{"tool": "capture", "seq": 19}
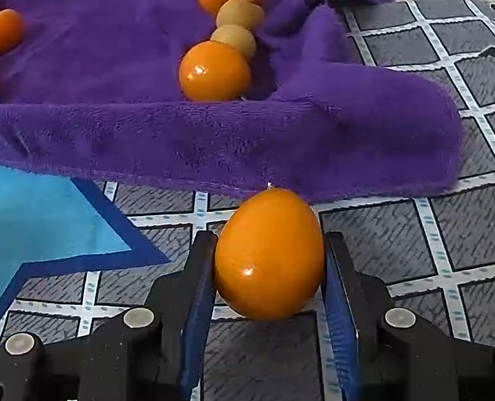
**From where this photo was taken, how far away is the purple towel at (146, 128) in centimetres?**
14.4

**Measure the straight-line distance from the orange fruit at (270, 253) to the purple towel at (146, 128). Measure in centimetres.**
7.2

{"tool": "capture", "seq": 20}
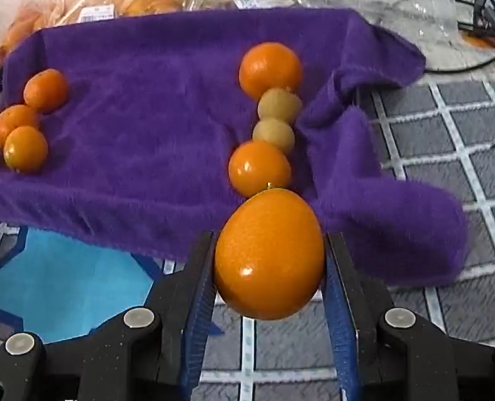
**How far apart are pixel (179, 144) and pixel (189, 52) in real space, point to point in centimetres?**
11.4

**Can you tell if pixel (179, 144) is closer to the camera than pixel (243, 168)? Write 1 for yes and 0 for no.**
0

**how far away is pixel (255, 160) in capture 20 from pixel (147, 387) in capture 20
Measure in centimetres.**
14.3

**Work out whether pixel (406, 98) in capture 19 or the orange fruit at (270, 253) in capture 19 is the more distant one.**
pixel (406, 98) in capture 19

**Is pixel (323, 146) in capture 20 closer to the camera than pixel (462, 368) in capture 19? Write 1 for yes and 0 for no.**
0

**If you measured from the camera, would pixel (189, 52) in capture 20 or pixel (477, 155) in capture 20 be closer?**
pixel (477, 155) in capture 20

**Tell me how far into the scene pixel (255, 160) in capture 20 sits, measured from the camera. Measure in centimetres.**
20.1

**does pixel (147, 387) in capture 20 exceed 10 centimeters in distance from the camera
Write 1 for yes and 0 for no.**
0

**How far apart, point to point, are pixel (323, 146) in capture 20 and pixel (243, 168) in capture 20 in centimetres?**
5.1

